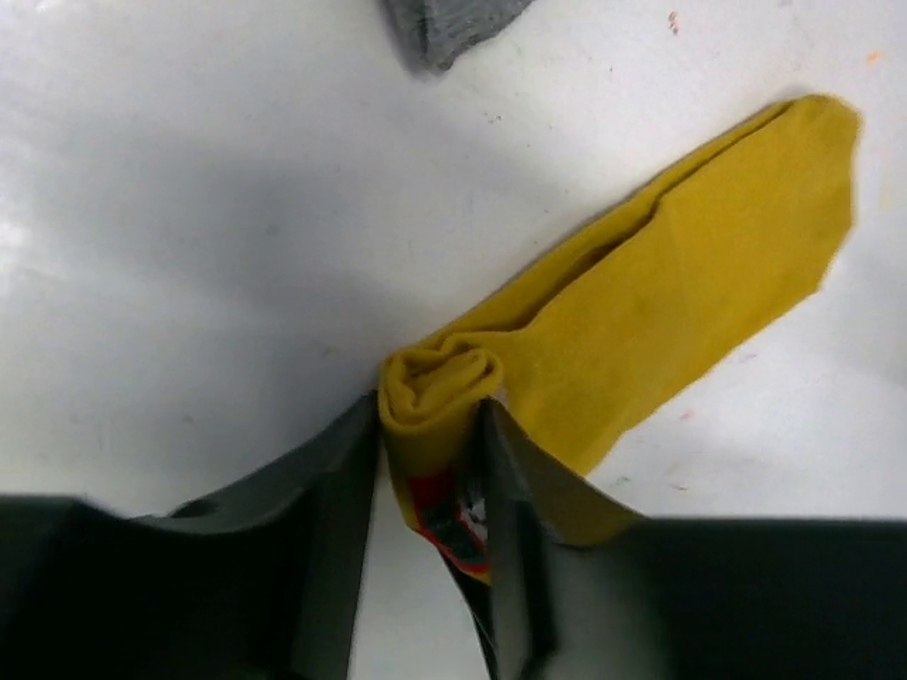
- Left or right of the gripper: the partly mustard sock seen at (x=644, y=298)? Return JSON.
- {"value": "right"}
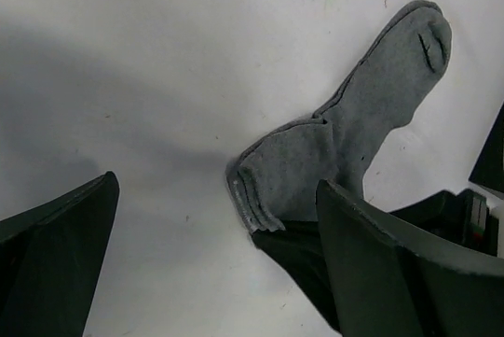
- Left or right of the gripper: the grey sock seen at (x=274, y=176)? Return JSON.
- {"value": "right"}
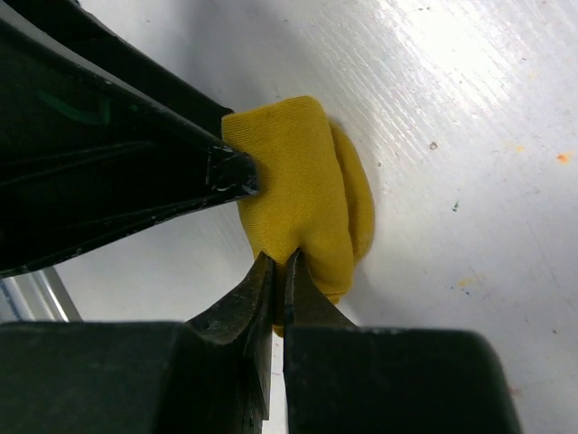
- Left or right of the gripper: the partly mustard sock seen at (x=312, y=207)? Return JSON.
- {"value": "right"}
